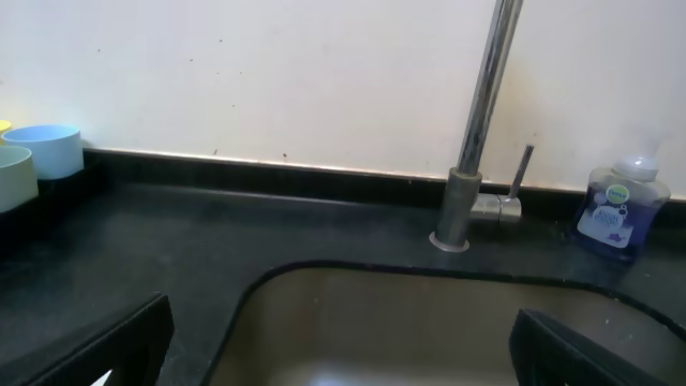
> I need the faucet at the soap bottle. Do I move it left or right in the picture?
right
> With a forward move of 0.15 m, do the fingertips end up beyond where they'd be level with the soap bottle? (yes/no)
no
